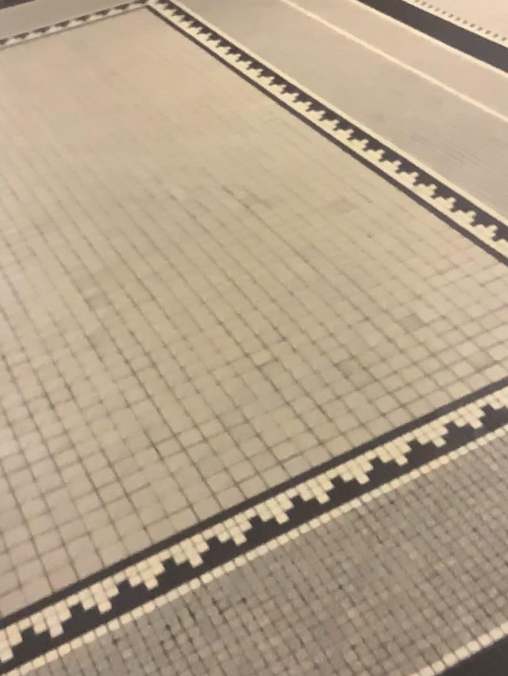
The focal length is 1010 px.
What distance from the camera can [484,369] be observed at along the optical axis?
195 cm

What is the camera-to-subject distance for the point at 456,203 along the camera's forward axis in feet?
7.95

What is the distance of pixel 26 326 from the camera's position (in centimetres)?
225

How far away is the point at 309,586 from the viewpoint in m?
1.61

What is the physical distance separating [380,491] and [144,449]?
450 mm

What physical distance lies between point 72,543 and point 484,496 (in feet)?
2.28

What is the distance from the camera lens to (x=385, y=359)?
202 centimetres

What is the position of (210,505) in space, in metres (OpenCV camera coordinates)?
(-0.08, 0.29, 1.77)

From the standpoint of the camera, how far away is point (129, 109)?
121 inches

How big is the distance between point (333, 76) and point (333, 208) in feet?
2.54

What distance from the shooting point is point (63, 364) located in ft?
6.99

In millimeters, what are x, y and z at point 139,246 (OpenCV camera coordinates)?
(-279, -224, 2461)

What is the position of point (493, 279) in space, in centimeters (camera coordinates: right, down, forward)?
(52, -13, 218)

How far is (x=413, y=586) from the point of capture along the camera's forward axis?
1586mm

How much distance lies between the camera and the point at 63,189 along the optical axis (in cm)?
273
